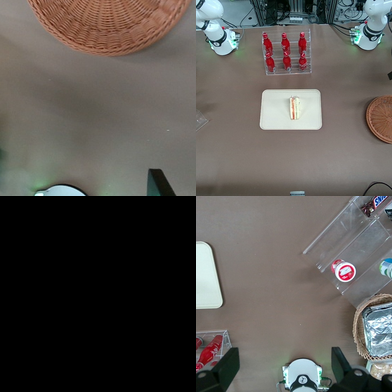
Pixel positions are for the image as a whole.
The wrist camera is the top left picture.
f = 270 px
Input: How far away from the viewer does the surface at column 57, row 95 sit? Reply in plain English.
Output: Roughly 24.1 in.
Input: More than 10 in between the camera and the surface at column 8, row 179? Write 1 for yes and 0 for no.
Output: 1
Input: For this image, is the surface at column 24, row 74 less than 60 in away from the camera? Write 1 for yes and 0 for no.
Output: 1
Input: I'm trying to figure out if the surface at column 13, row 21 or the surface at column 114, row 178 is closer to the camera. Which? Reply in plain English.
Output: The surface at column 13, row 21 is closer.
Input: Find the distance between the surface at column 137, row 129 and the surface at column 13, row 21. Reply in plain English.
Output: Looks like 13.8 in.
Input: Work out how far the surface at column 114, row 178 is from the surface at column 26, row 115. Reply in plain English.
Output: 10.3 in or so.
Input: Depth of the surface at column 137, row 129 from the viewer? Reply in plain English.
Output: Roughly 23.4 in.
